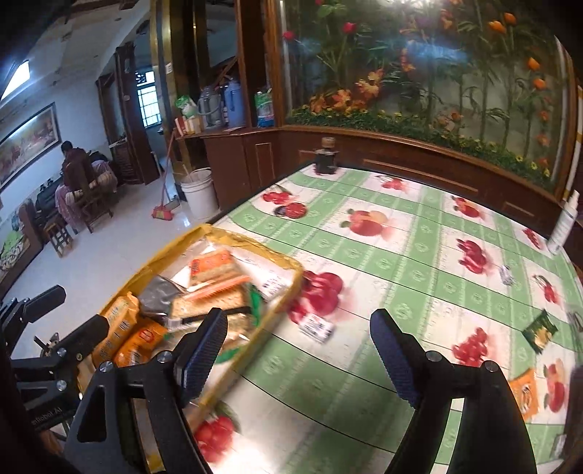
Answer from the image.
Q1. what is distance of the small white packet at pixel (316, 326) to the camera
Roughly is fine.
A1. 22 centimeters

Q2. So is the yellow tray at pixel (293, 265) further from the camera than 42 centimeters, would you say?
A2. no

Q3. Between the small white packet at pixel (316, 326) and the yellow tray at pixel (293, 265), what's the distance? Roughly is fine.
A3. 8 centimeters

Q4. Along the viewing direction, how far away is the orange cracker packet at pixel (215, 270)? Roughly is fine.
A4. 23 centimeters

